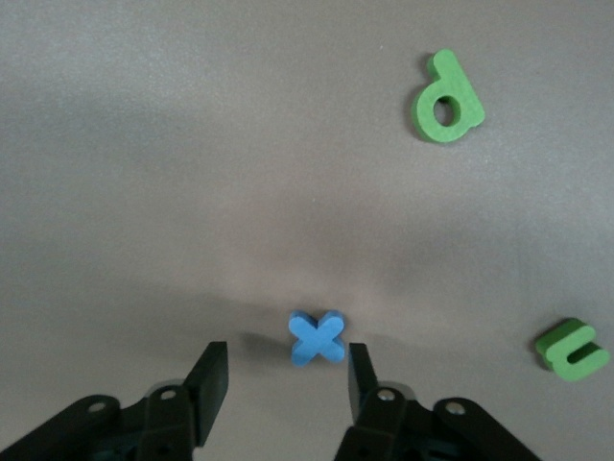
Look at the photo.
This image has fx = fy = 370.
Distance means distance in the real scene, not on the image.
- the spot at (476, 419) distance from the spot at (416, 348): 7 cm
- the spot at (476, 419) depth value: 10 cm
- the spot at (23, 138) ↔ the spot at (297, 395) distance: 16 cm
- viewer distance to the spot at (416, 348): 17 cm
- dist the spot at (466, 126) to the spot at (130, 17): 14 cm
